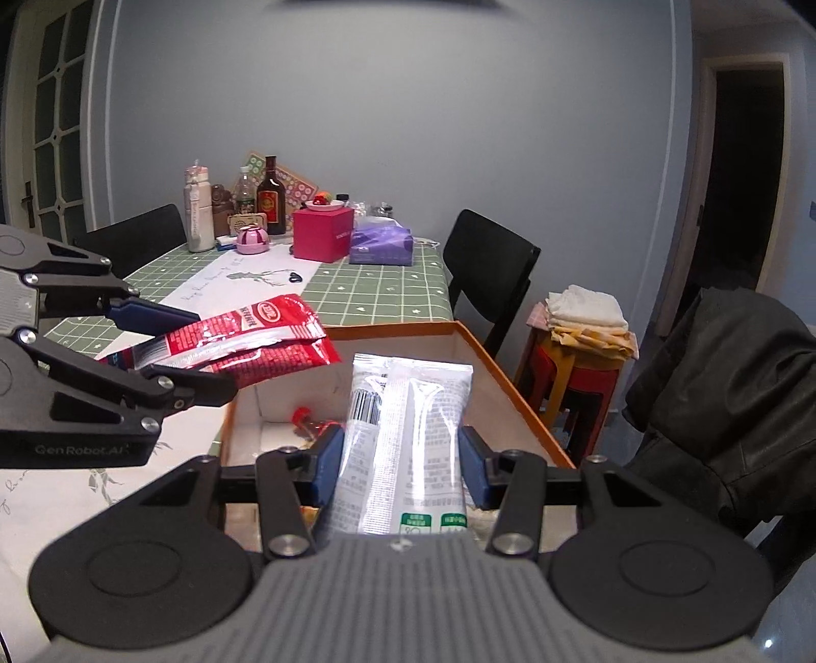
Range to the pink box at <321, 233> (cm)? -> 86.9 centimetres.
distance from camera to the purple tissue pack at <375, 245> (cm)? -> 87.3 centimetres.
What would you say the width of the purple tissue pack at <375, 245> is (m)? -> 0.095 metres.
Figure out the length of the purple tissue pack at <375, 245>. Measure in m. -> 0.145 metres.
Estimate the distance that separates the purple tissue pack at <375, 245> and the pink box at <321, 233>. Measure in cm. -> 13.3 centimetres.
